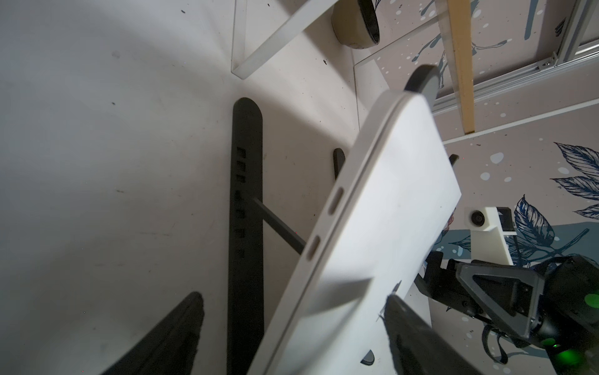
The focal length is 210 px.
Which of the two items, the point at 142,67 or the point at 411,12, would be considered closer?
the point at 142,67

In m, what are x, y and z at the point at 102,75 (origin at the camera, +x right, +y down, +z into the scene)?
(-0.103, -0.054, 0.112)

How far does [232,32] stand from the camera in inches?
7.53

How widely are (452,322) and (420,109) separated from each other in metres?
0.827

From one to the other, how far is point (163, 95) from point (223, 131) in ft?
0.143

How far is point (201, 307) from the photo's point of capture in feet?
0.308

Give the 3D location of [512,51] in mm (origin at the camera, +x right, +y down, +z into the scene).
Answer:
(642, -365, 621)

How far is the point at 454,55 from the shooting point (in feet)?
0.566

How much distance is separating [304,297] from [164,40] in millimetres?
171

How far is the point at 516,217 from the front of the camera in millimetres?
599

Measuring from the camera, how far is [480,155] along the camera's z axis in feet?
2.232

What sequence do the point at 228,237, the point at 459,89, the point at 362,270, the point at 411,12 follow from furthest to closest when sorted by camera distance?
the point at 411,12, the point at 459,89, the point at 228,237, the point at 362,270

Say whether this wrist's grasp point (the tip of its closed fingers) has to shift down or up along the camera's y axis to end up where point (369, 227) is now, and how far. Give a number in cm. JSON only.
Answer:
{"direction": "up", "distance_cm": 3.5}

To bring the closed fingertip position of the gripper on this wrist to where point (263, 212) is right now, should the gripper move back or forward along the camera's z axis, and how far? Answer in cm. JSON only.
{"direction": "forward", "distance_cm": 4.3}

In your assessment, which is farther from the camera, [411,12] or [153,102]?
[411,12]

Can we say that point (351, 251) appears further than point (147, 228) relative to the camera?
No

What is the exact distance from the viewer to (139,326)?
0.350 ft

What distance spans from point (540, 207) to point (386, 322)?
78.8cm

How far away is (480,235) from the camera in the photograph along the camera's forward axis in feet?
0.932

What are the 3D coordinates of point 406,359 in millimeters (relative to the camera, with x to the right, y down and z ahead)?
(43, 63, 81)

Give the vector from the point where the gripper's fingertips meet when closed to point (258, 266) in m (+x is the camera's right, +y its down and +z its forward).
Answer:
(-0.029, 0.009, 0.065)

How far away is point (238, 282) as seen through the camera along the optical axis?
0.479 ft

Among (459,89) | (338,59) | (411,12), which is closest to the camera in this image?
(459,89)

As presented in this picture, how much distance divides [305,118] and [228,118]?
0.115 meters

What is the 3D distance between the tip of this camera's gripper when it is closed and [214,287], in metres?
0.070

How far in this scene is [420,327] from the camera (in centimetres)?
7.4

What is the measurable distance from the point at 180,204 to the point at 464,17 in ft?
0.715
